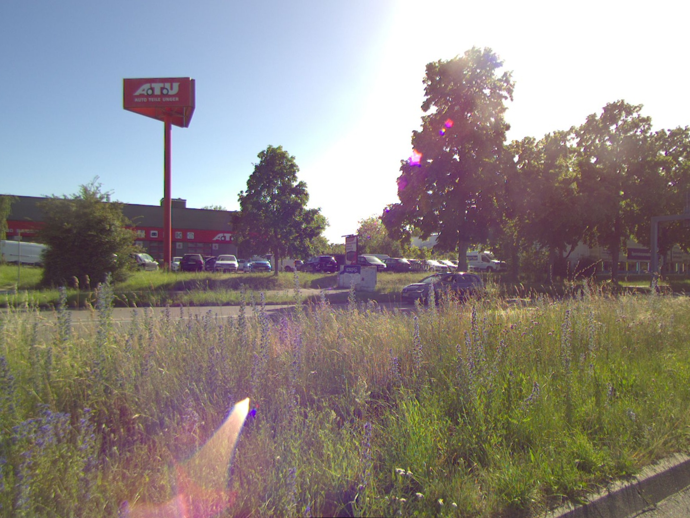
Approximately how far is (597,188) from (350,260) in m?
19.7

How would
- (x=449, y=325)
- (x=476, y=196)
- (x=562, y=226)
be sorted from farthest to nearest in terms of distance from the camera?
(x=562, y=226)
(x=476, y=196)
(x=449, y=325)

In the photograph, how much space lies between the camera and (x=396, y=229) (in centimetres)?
3124

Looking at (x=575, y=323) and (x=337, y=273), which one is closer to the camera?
(x=575, y=323)

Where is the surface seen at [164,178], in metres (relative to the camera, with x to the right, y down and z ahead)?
(-13.72, -5.84, 32.42)

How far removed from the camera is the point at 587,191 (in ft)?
109

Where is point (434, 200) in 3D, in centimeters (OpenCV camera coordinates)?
(580, -358, 2736)

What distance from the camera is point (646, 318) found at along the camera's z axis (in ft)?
21.5

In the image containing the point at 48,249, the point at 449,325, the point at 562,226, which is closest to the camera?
the point at 449,325

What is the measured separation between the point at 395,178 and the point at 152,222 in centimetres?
3294

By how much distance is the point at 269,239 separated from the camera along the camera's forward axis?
93.7 feet

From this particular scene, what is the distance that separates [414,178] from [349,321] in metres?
24.0

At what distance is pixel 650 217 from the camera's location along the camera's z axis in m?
36.2

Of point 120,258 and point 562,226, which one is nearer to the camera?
point 120,258

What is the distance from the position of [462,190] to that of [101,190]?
24.1 metres

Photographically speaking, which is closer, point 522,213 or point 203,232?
point 522,213

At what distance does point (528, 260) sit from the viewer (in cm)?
4756

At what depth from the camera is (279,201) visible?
27.0 metres

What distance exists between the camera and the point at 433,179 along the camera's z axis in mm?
27650

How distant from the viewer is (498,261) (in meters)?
45.1

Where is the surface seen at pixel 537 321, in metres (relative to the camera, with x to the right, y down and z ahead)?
(2.67, 0.84, 5.86)

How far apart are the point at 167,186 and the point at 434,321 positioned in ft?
103

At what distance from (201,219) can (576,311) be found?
52.8 m
